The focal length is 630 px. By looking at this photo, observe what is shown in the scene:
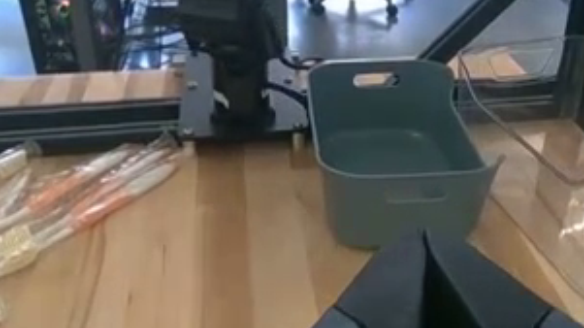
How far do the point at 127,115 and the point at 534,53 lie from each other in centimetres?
45.5

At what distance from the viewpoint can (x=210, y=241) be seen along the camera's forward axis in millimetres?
521

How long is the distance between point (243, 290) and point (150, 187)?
0.160m

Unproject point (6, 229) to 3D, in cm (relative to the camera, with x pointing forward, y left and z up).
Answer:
(54.3, 22.8, -5.3)

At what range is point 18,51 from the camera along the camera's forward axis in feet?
9.916

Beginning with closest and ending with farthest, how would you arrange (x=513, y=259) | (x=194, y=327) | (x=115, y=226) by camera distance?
1. (x=194, y=327)
2. (x=513, y=259)
3. (x=115, y=226)

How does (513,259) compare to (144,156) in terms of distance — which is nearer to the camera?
(513,259)

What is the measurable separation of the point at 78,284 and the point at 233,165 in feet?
0.601

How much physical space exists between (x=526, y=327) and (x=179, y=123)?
0.594 meters

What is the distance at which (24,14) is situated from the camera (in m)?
2.536

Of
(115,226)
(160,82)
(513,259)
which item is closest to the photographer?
(513,259)

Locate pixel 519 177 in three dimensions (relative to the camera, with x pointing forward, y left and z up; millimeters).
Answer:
(579, -217, -13)

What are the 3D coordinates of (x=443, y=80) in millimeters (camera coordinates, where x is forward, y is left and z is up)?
(606, -150, 82)

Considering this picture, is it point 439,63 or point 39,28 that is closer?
point 439,63

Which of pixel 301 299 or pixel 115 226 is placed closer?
pixel 301 299

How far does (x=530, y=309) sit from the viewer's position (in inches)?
2.79

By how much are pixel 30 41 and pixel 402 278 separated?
9.015ft

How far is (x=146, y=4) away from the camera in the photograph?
2862mm

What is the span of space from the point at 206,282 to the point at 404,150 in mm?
238

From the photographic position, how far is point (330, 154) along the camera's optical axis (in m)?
0.608

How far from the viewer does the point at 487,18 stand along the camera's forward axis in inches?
23.54

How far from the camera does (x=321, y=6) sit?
3.319m

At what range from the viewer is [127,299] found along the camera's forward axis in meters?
0.471
